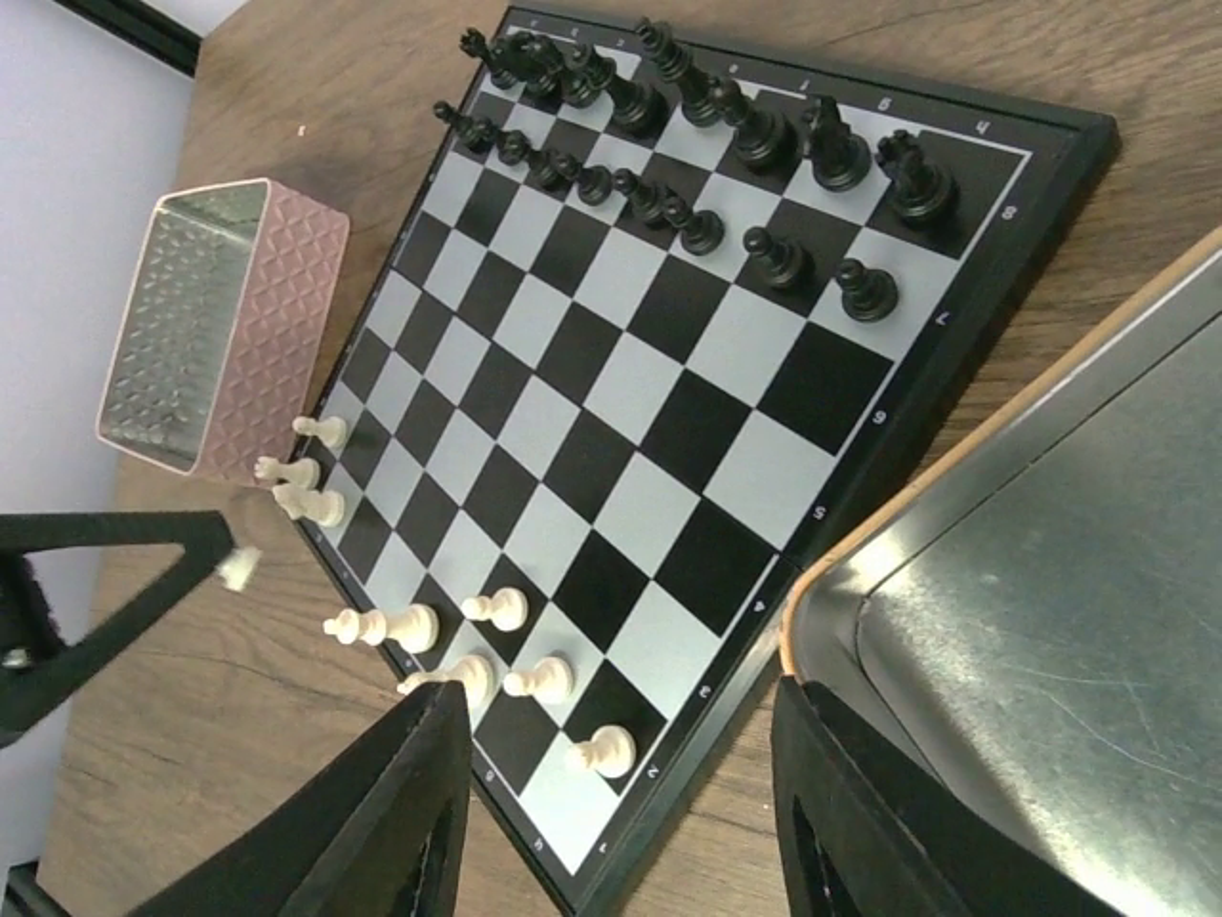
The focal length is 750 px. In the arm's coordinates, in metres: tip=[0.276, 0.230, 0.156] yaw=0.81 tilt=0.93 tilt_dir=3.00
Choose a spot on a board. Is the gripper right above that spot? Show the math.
Board: at (613, 428)
Spot straight below the gripper: (933, 698)
Gap right in the picture ≈ -0.095 m
Gap up in the picture ≈ 0.090 m
Picture right, in the arm's axes = (cos(yaw), sin(yaw)) = (cos(0.81), sin(0.81)) = (0.689, 0.724)
Picture up, in the arm's axes = (-sin(yaw), cos(yaw)) = (-0.724, 0.689)
Move = gap right × picture right + gap up × picture up = -0.095 × (0.689, 0.724) + 0.090 × (-0.724, 0.689) = (-0.131, -0.007) m
New position = tip + move = (0.276, 0.230) + (-0.131, -0.007) = (0.145, 0.223) m
Distance to move = √((-0.131)² + (-0.007)²) = 0.131 m
Lined up (within 0.02 m)? 0.131 ≥ 0.02, so no
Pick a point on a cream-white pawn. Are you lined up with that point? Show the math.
Cream-white pawn: at (608, 753)
Spot straight below the gripper: (933, 698)
Gap right in the picture ≈ -0.095 m
Gap up in the picture ≈ -0.019 m
Picture right, in the arm's axes = (cos(yaw), sin(yaw)) = (cos(0.81), sin(0.81)) = (0.689, 0.724)
Picture up, in the arm's axes = (-sin(yaw), cos(yaw)) = (-0.724, 0.689)
Move = gap right × picture right + gap up × picture up = -0.095 × (0.689, 0.724) + (-0.019) × (-0.724, 0.689) = (-0.052, -0.082) m
New position = tip + move = (0.276, 0.230) + (-0.052, -0.082) = (0.224, 0.148) m
Distance to move = √((-0.052)² + (-0.082)²) = 0.097 m
Lined up (within 0.02 m)? 0.097 ≥ 0.02, so no
